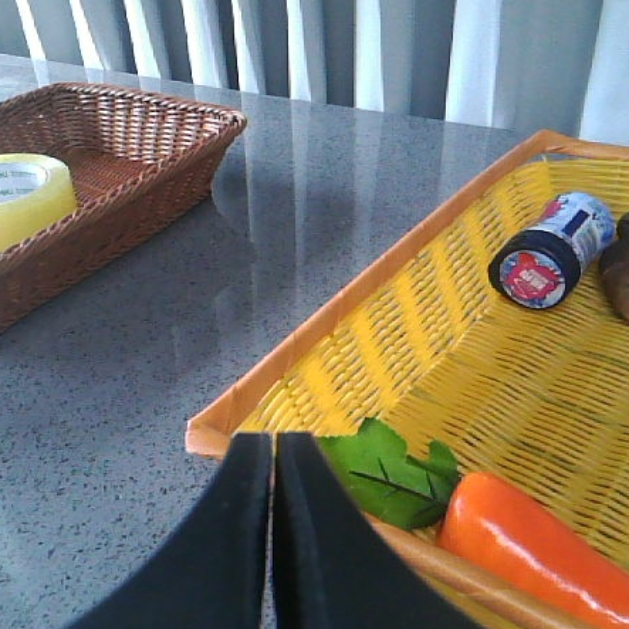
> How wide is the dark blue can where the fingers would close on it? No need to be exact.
roughly 4 cm
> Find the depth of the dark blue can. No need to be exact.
roughly 42 cm
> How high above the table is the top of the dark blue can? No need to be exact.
roughly 6 cm
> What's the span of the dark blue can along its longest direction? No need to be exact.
roughly 9 cm
